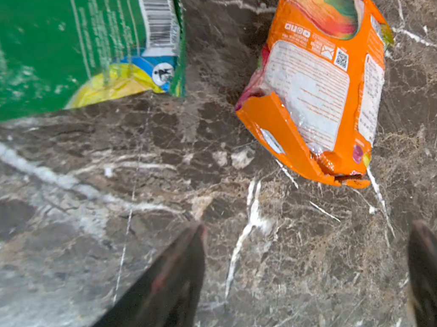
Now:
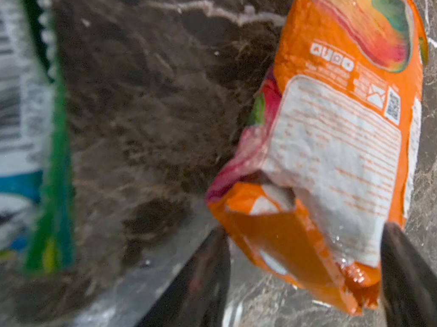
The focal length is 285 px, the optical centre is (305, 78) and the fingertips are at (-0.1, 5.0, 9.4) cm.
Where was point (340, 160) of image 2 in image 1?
[303, 84]
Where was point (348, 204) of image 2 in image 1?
[310, 109]
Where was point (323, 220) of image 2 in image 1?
[295, 116]
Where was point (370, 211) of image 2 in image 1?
[325, 116]
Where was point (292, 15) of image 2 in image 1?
[277, 9]
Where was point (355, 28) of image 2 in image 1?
[311, 14]
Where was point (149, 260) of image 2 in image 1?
[209, 133]
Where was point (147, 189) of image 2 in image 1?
[209, 95]
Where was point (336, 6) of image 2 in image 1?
[299, 2]
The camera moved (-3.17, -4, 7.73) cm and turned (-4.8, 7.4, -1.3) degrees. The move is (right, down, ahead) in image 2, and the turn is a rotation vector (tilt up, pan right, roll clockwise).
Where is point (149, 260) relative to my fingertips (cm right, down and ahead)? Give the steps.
Same point in image 1: (209, 133)
Lens distortion: small
Without the rotation = (209, 133) rotated by (4.8, -7.4, 1.3) degrees = (166, 108)
Parallax in y = 108 - 260 = -152 px
Pixels from centre = 108 - 78 = 30 px
Depth = (focal length * move down - pixels from centre * move ahead) / parallax = (285 * (-4) - 30 * 7.73) / (-152) = (-1140 - 231.9) / (-152) = -1371.9 / (-152) = 9.0 cm
Right of the camera: about -4.9 cm
Down from the camera: about 5.4 cm
Offset = (right, down, depth) - fingertips = (-4.9, 5.4, 9.0) - (-0.1, 5.0, 9.4) = (-4.8, 0.4, -0.4) cm
Between the fingers? maybe
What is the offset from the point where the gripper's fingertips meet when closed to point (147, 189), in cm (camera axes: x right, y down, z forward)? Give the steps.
Same point in image 1: (209, 95)
Lens distortion: small
Without the rotation = (209, 95) rotated by (4.8, -7.4, 1.3) degrees = (166, 69)
Parallax in y = 69 - 189 = -120 px
Pixels from centre = 69 - 78 = -9 px
Depth = (focal length * move down - pixels from centre * move ahead) / parallax = (285 * (-4) - (-9) * 7.73) / (-120) = (-1140 - (-69.57)) / (-120) = -1070.43 / (-120) = 8.9 cm
Right of the camera: about -5.0 cm
Down from the camera: about 3.3 cm
Offset = (right, down, depth) - fingertips = (-5.0, 3.3, 8.9) - (-0.1, 5.0, 9.4) = (-4.9, -1.7, -0.5) cm
Between the fingers? no
